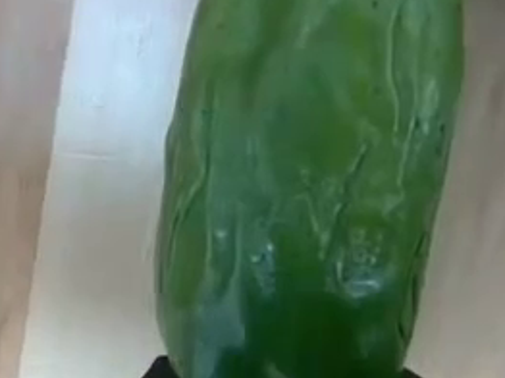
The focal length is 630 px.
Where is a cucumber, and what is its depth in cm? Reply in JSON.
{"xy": [315, 230], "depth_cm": 7.5}
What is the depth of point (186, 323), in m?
0.083
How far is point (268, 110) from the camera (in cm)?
7.3
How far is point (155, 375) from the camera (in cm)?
9.7
